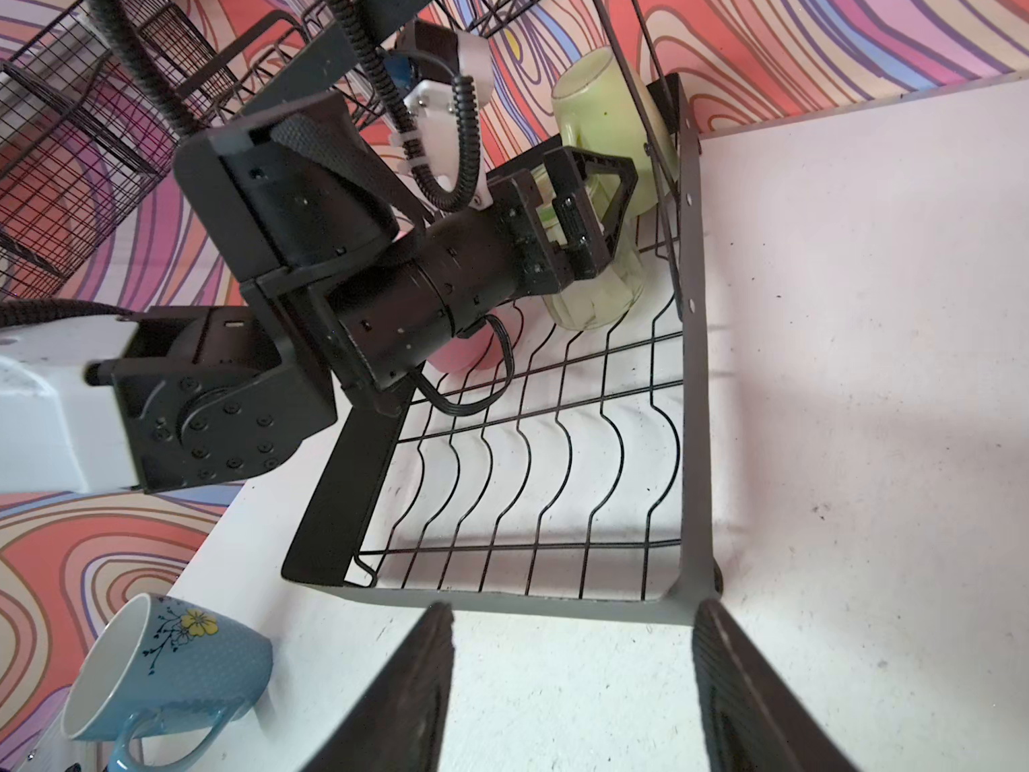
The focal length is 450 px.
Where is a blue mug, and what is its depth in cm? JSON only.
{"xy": [175, 672], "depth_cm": 31.6}
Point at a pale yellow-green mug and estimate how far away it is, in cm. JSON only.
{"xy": [597, 116], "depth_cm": 33.1}
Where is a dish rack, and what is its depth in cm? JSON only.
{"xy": [539, 506], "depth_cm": 29.1}
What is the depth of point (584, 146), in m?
0.342
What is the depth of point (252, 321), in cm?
22.0
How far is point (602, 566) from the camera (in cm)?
25.1
